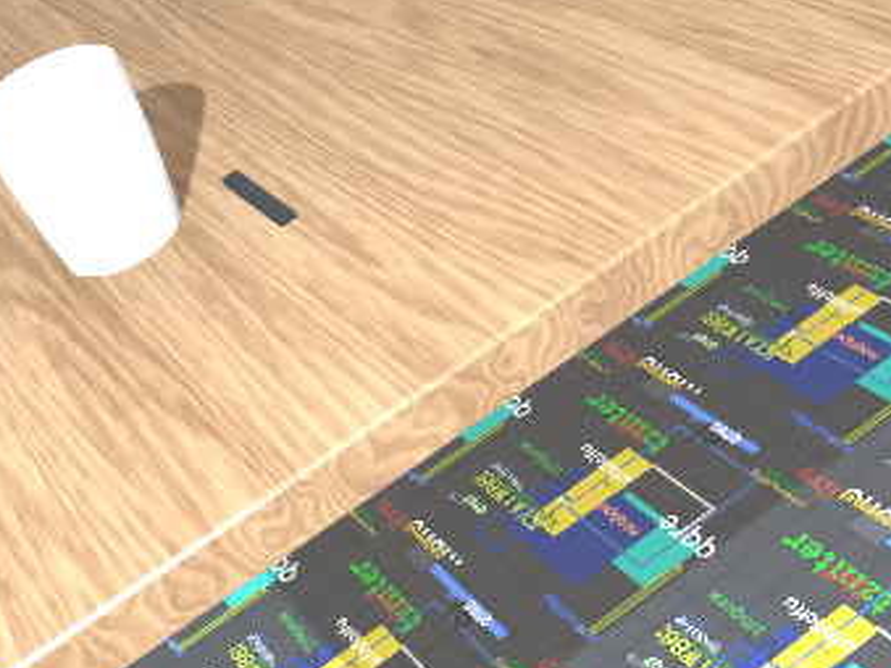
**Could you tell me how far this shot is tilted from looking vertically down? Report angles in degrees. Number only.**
55

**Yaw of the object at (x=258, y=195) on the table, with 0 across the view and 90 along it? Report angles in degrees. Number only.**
57

